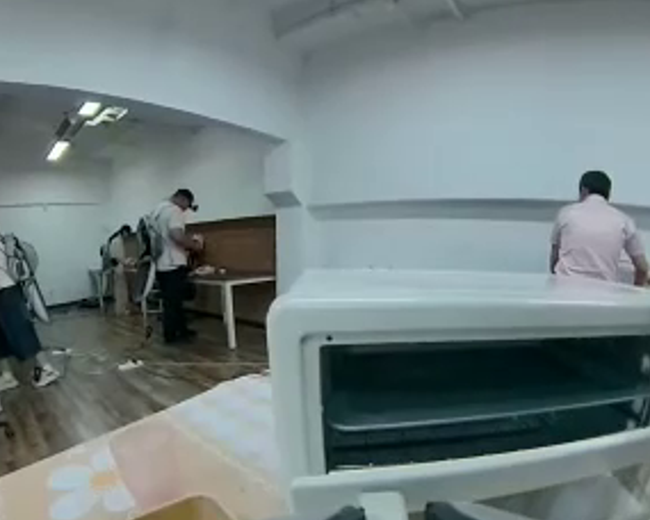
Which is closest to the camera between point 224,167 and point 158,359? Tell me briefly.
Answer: Going with point 158,359.
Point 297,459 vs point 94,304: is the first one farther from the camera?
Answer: nope
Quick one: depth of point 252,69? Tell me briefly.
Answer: Somewhere near 10.3 feet.
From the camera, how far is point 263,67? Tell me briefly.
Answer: Point 263,67 sits about 10.6 feet away.
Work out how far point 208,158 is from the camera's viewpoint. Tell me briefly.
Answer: I'd say 15.3 feet.
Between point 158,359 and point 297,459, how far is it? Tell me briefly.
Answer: About 11.4 feet, straight-line.
